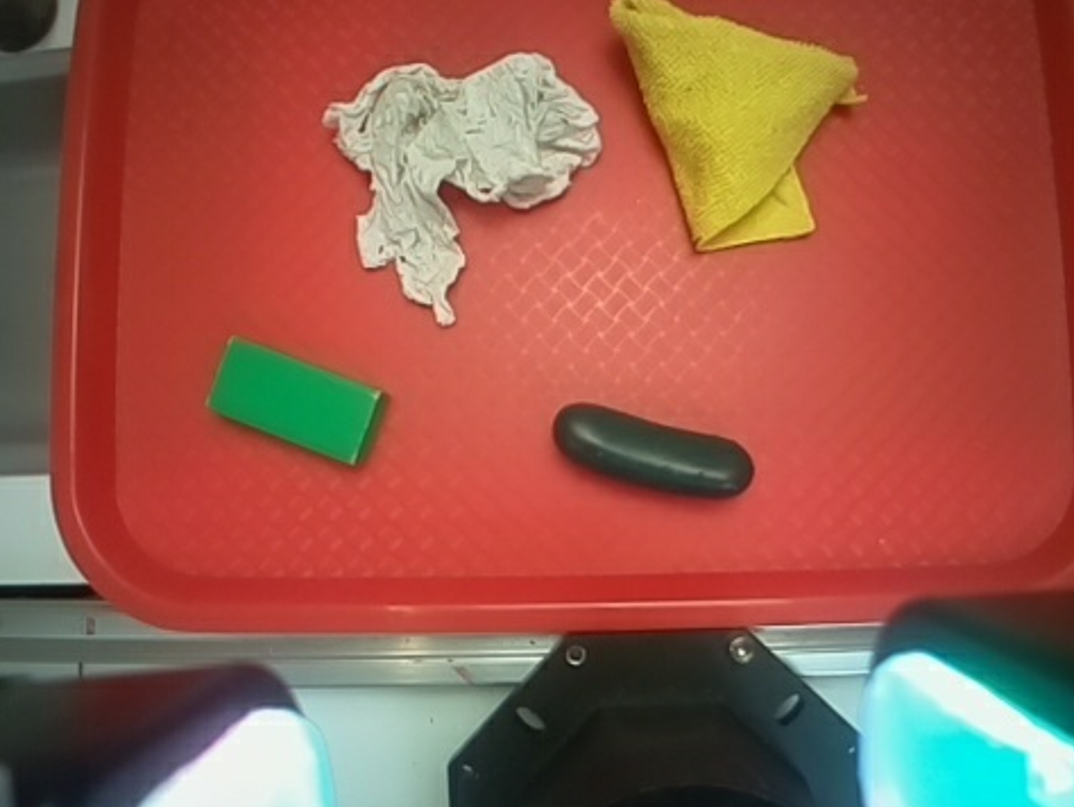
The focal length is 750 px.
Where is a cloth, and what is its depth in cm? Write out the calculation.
Pixel: (728, 109)
Opposite edges: (685, 216), (745, 26)
Size in the image = √((745 − 685)² + (216 − 26)²) = 199 px
True size ≈ 6.9 cm
Distance = focal length × true size / size in the image = 750 × 6.9 / 199 = 26.0 cm
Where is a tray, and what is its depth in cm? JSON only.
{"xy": [1002, 343], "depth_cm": 28.5}
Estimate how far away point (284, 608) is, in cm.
27.0
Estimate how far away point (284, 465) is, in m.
0.279
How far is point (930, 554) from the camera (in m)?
0.281
